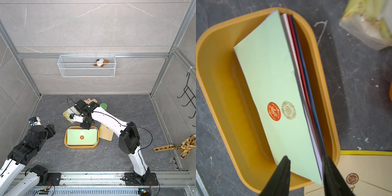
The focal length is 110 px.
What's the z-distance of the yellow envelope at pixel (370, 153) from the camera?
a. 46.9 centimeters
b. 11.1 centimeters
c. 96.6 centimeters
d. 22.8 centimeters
d.
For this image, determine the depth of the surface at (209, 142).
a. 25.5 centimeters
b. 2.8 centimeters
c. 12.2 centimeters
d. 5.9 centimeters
a.
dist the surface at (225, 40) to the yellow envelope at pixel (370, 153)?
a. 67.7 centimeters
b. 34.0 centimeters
b.
